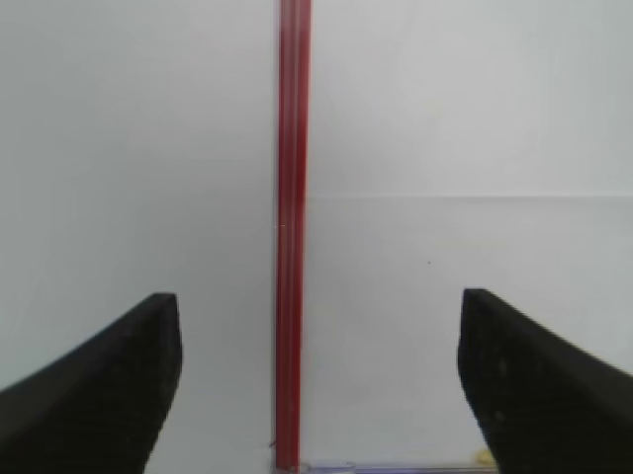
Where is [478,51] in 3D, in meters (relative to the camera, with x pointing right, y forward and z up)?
(0.057, 0.173, 0.058)

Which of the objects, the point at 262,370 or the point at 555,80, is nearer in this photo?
the point at 555,80

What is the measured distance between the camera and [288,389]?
213 millimetres

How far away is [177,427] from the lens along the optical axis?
0.715 ft

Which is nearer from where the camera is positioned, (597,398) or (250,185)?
(597,398)

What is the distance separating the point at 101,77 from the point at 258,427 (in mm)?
159

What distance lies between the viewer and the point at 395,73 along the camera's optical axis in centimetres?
17.5

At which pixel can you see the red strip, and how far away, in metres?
(290,237), 0.192 metres

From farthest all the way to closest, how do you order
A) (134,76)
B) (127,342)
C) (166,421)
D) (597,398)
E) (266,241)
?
(166,421) > (266,241) > (134,76) > (127,342) > (597,398)

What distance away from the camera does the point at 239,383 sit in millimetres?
212

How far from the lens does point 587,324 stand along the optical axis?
20.8 cm

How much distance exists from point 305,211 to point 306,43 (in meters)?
0.06

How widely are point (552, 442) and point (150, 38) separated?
164mm

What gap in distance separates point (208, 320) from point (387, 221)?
8.5 centimetres

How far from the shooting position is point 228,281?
7.77 inches

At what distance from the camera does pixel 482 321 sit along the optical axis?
0.346ft

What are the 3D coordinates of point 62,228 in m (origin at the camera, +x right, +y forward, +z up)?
(-0.099, 0.189, -0.006)

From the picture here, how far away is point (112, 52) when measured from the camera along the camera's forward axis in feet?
0.56
